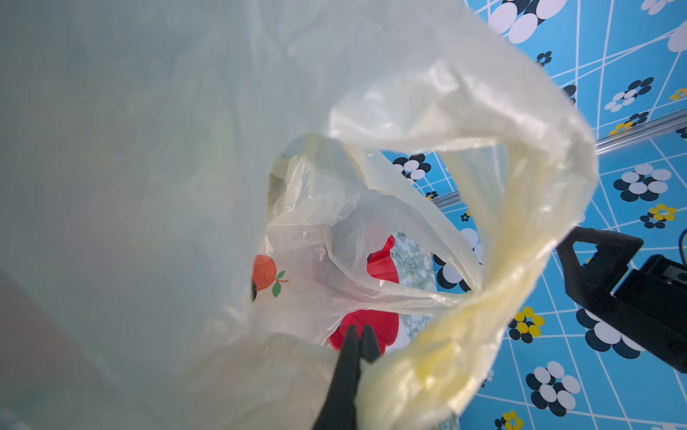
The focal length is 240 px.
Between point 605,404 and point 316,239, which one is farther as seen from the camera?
point 605,404

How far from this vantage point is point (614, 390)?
56.3cm

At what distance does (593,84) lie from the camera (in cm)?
61.0

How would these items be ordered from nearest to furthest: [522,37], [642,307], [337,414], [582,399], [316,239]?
[337,414] → [642,307] → [316,239] → [522,37] → [582,399]

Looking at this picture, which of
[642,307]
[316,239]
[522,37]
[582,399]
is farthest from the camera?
[582,399]

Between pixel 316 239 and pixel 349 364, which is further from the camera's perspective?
pixel 316 239

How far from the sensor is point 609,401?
0.561 meters

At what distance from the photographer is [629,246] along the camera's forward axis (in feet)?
0.625

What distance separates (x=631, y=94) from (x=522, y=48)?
370mm

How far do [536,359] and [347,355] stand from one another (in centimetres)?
85.2

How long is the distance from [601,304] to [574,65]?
0.619 m

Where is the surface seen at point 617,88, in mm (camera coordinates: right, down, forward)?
(671, -269, 618)

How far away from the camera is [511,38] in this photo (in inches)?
20.61

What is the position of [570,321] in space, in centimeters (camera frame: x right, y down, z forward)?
(57.7, 30.7, 65.1)

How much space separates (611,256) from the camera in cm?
19.7

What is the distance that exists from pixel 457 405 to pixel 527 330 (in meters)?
0.840

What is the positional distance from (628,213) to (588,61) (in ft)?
1.360

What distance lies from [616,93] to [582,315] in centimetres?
55.7

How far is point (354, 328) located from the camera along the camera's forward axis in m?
0.079

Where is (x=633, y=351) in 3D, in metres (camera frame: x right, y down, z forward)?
(0.652, 0.337, 0.567)

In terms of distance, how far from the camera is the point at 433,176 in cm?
88.7

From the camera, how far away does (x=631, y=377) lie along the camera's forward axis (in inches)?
21.85

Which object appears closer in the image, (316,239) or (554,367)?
(316,239)
